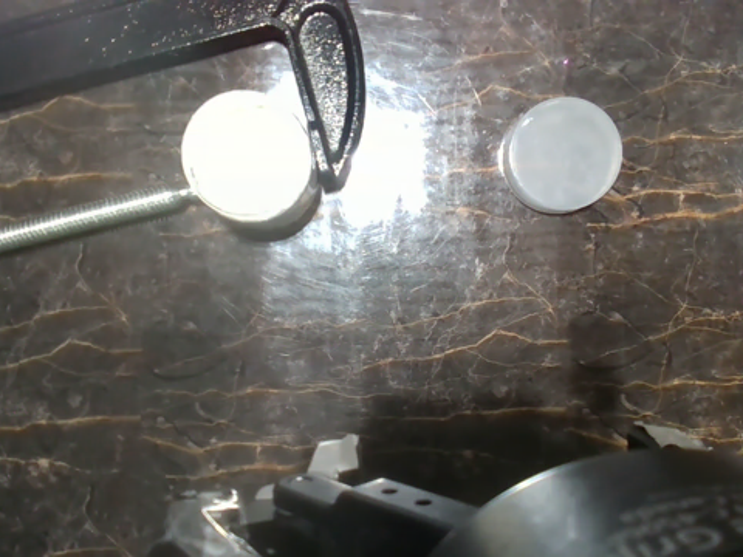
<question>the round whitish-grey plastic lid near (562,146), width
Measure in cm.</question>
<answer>I'd estimate 6.7 centimetres.</answer>
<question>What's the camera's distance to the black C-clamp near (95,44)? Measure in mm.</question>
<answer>I'd estimate 411 millimetres.</answer>
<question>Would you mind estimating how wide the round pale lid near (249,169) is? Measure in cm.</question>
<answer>I'd put it at 6.4 centimetres.</answer>
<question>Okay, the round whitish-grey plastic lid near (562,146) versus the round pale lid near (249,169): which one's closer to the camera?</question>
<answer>The round pale lid sits closer.</answer>
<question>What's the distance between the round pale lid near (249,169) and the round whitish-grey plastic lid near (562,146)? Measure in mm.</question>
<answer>Estimated: 182 millimetres.</answer>
